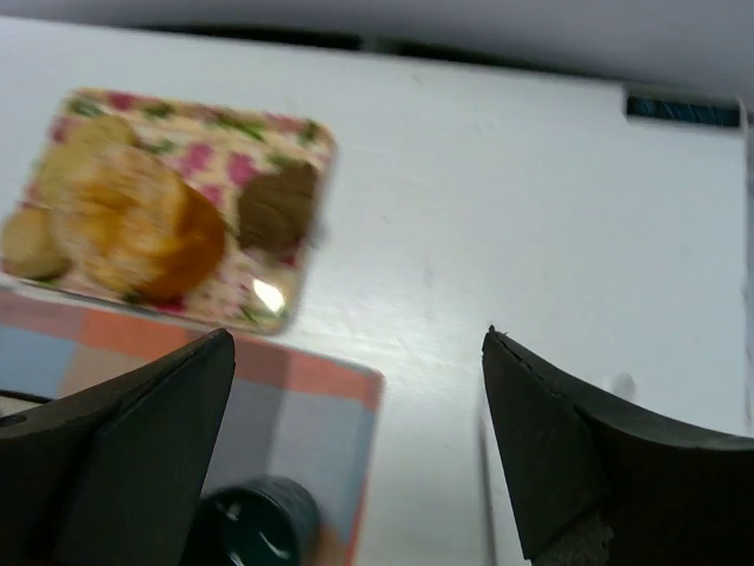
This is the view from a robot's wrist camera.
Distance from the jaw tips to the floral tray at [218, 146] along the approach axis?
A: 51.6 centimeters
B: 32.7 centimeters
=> B: 32.7 centimeters
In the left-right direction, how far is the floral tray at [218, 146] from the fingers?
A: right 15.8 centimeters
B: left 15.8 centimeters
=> B: left 15.8 centimeters
